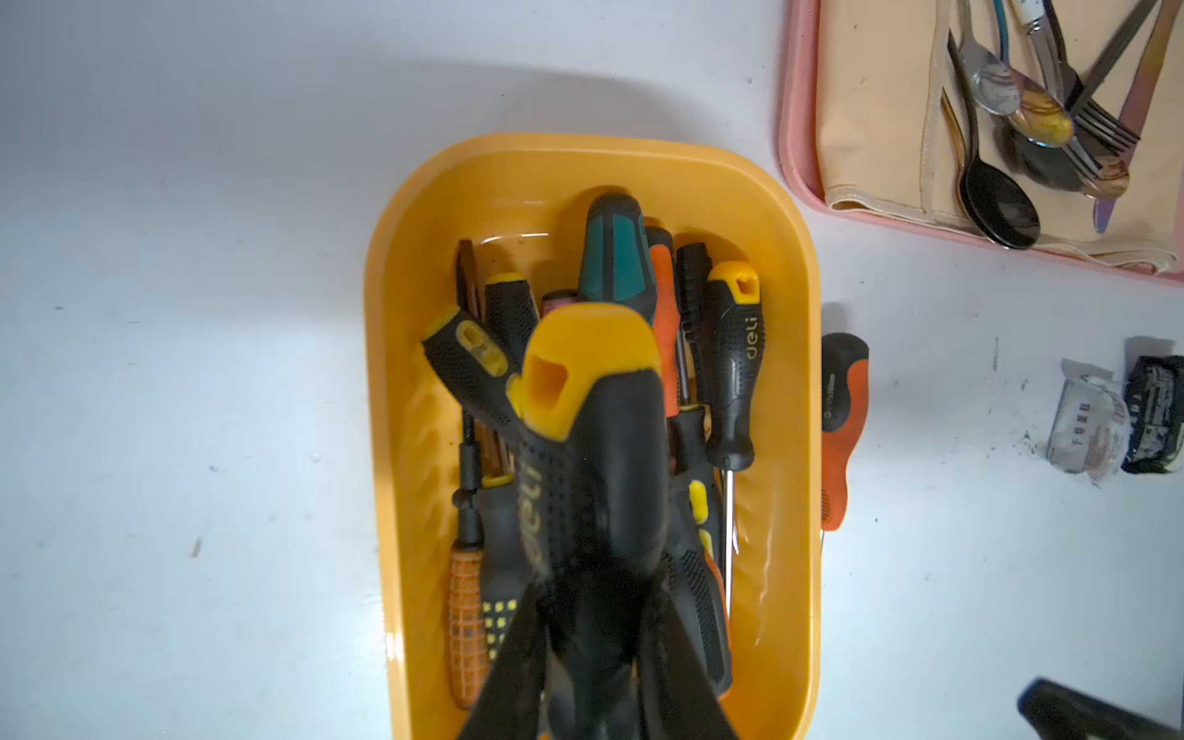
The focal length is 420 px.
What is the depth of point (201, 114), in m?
0.166
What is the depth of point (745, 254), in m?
0.183
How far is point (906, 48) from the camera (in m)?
0.230
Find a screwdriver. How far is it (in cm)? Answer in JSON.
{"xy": [729, 332], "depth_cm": 17.5}
